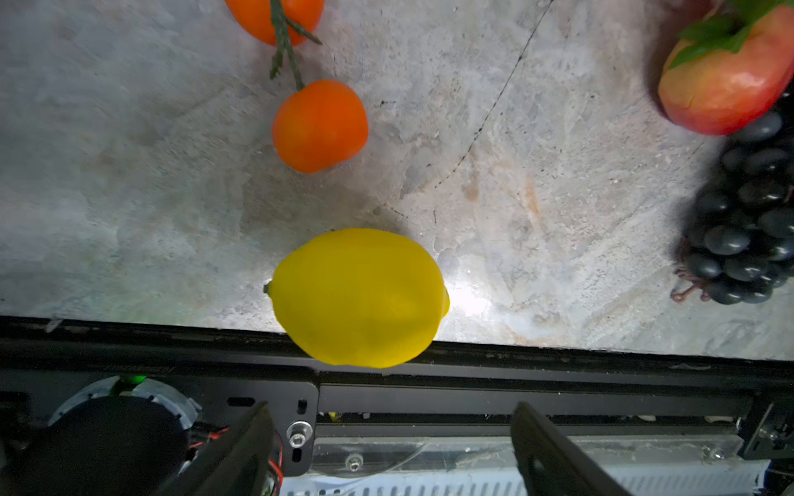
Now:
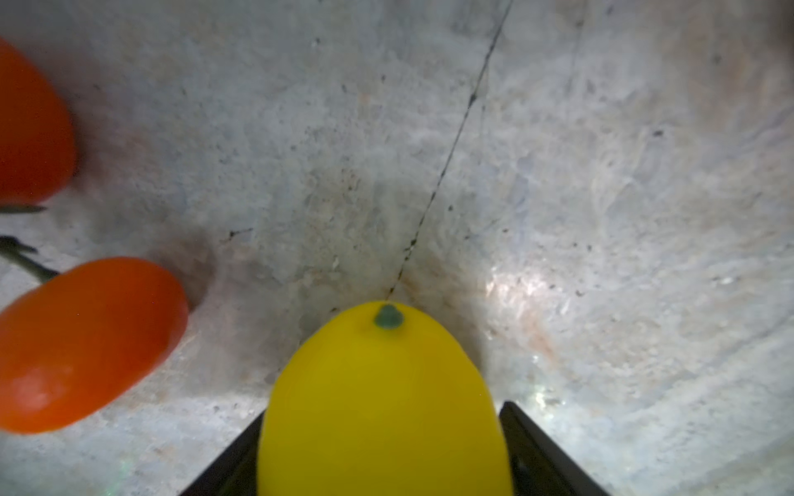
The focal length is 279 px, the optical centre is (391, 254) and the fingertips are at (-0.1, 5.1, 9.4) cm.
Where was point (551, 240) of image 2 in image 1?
[544, 142]
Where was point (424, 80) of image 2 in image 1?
[500, 42]
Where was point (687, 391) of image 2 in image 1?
[597, 247]
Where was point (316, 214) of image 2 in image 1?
[433, 101]
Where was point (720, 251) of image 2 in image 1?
[613, 164]
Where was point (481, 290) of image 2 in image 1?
[509, 166]
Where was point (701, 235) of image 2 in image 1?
[606, 153]
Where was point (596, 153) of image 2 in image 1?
[567, 100]
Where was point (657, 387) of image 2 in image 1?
[584, 243]
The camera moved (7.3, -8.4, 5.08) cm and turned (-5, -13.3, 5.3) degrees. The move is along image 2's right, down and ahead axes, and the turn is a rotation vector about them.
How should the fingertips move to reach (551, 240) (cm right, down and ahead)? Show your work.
Same point in image 1: (544, 142)
Lens distortion: small
With the camera's turn undone = (544, 142) rotated by (5, 13.3, -5.3) degrees = (637, 68)
Disparity in y = 68 − 240 = -172 px
Pixels from centre = 68 − 254 = -186 px
Depth = (focal length × move down − pixels from centre × move ahead) / disparity = (279 × (-8.4) − (-186) × 5.08) / (-172) = (-2343.6 − (-944.88)) / (-172) = -1398.72 / (-172) = 8.1 cm
Right of the camera = (x − centre x) × depth / focal length = (551 − 391) × 8.1 / 279 = 4.6 cm
Down from the camera = (y − centre y) × depth / focal length = (240 − 254) × 8.1 / 279 = -0.4 cm
From the fingertips = (right, down, depth) − fingertips = (4.6, -0.4, 8.1) − (-0.1, 5.1, 9.4) = (4.7, -5.5, -1.3) cm
Between the fingers? no
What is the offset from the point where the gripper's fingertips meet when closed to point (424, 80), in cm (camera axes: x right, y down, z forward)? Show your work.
Same point in image 1: (500, 42)
Lens distortion: small
With the camera's turn undone = (500, 42) rotated by (5, 13.3, -5.3) degrees = (570, -46)
Disparity in x = 570 − 424 = 146 px
Pixels from centre = 570 − 391 = 179 px
Depth = (focal length × move right − pixels from centre × move ahead) / disparity = (279 × 7.3 − 179 × 5.08) / 146 = (2036.7 − 909.32) / 146 = 1127.38 / 146 = 7.7 cm
Right of the camera ≈ 0.9 cm
Down from the camera ≈ -4.5 cm
From the fingertips = (right, down, depth) − fingertips = (0.9, -4.5, 7.7) − (-0.1, 5.1, 9.4) = (1.0, -9.6, -1.7) cm
Between the fingers? no
